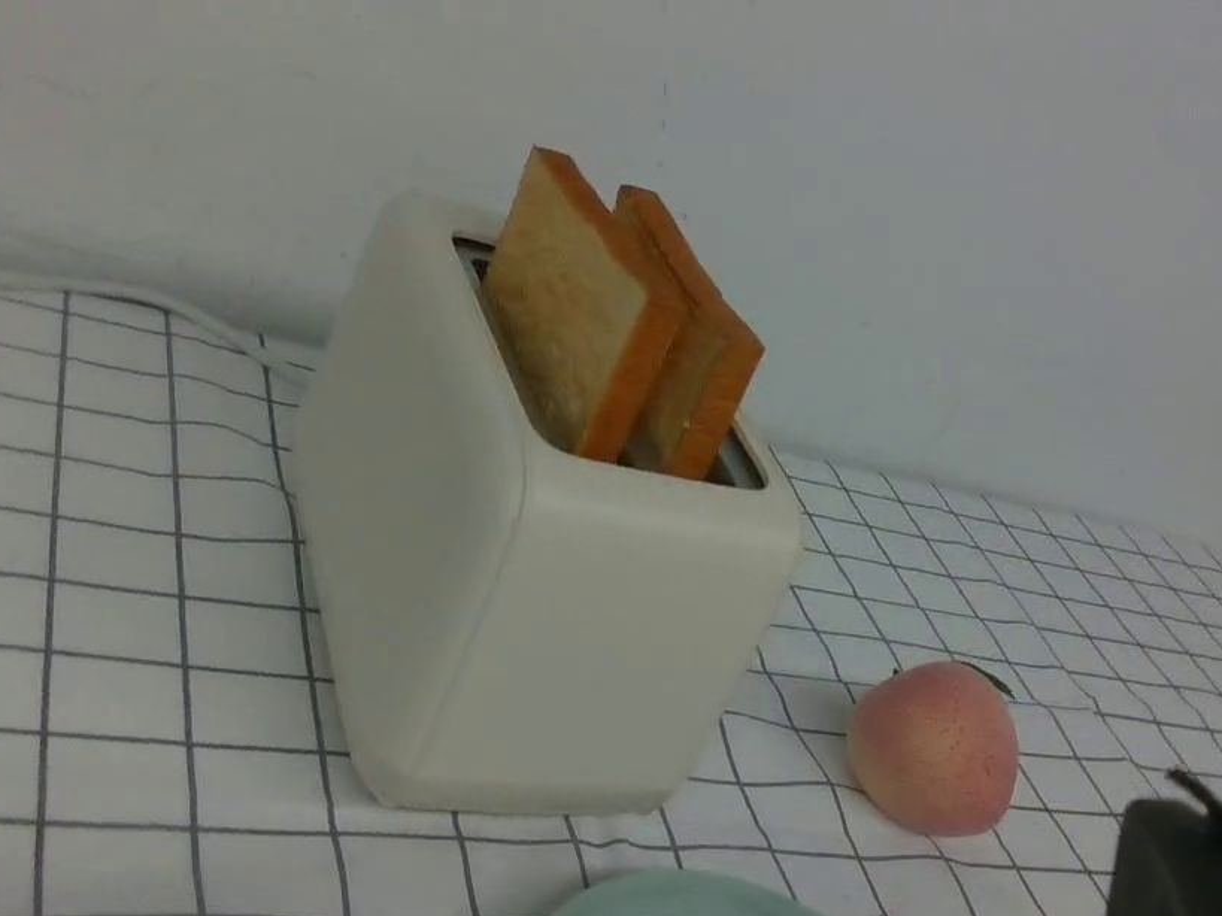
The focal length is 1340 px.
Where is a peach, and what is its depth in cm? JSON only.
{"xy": [930, 736], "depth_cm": 59.9}
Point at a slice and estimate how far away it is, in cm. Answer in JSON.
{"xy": [585, 300], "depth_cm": 46.6}
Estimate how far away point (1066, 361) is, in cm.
93.7
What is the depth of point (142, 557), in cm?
55.4
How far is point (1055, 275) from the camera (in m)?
0.88
